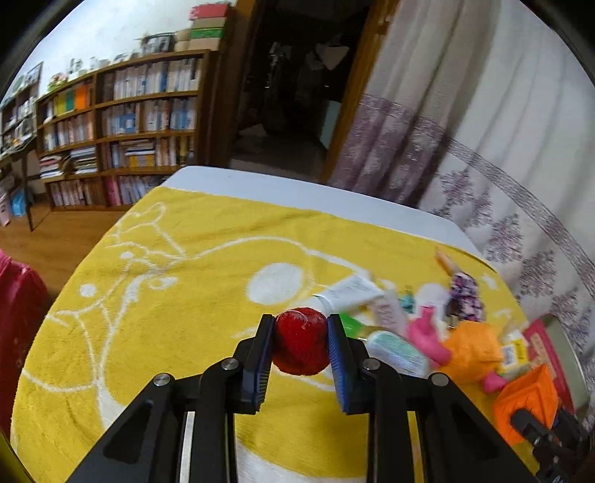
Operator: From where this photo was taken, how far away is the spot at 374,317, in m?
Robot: It's 0.235 m away.
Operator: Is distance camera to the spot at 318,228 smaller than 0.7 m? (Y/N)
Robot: Y
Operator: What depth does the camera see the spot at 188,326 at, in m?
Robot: 0.183 m or so.
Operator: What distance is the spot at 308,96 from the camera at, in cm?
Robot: Depth: 300.9 cm.
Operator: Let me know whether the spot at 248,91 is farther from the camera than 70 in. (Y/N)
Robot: Y
